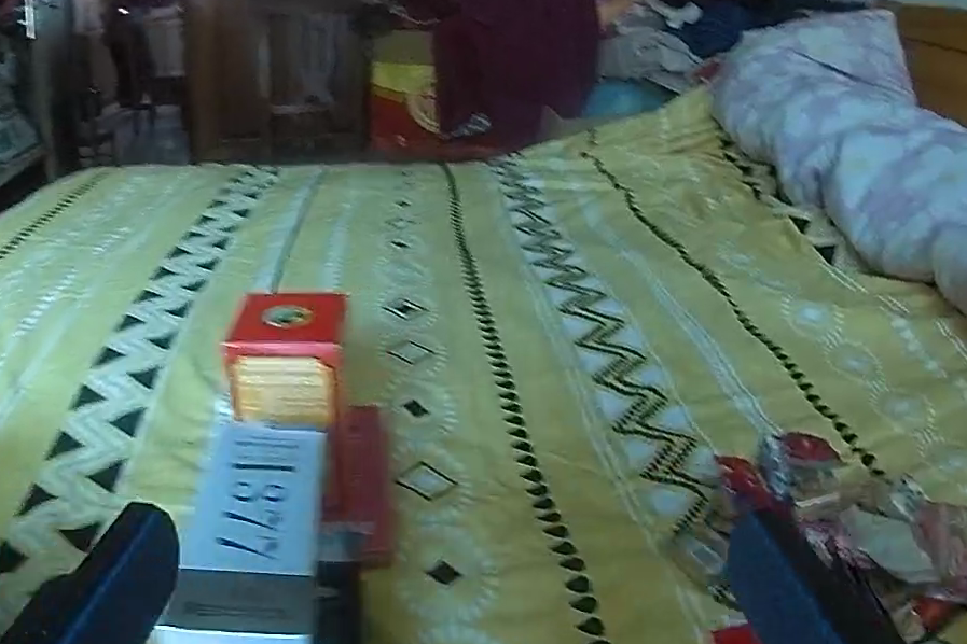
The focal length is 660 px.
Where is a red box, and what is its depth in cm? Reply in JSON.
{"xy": [282, 343], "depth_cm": 40.1}
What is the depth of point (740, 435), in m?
0.581
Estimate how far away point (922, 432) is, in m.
0.551
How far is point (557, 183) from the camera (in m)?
1.247
